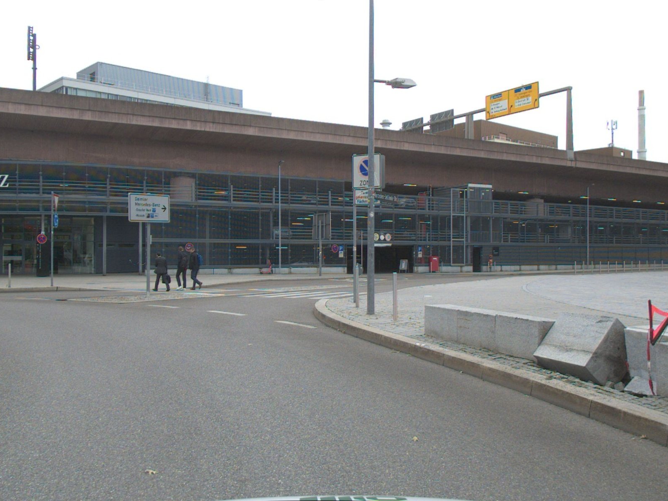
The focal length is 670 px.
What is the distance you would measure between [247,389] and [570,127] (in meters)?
70.1

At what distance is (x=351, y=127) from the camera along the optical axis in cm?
5684

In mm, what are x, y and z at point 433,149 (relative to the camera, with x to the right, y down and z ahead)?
(8988, -8718, 61388)

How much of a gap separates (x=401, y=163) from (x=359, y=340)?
53.8 m

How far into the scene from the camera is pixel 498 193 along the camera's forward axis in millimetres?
73622

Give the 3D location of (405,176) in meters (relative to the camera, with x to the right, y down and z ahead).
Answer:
(6.87, -6.72, 64.78)

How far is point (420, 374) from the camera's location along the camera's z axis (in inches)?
347

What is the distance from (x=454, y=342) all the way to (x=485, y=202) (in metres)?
54.1

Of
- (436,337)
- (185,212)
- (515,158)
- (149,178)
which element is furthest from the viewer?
(515,158)

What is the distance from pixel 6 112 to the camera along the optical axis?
43.5m

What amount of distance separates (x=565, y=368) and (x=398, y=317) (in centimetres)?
514

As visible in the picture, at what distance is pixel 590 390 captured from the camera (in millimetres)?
7149

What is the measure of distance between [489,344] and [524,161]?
60.8 metres

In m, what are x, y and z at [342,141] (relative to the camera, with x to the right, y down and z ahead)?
(0.74, -8.71, 56.36)

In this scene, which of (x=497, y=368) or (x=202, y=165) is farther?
(x=202, y=165)

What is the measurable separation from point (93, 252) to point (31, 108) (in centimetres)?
1058

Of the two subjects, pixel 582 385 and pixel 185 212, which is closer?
pixel 582 385

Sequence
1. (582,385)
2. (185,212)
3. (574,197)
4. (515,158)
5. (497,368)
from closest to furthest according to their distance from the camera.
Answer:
(582,385)
(497,368)
(185,212)
(515,158)
(574,197)

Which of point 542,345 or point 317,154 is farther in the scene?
point 317,154

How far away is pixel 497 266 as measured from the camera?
63.8 m

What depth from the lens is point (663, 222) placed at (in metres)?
78.8

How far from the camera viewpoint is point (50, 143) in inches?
1912

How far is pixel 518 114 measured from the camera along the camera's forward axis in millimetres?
76838
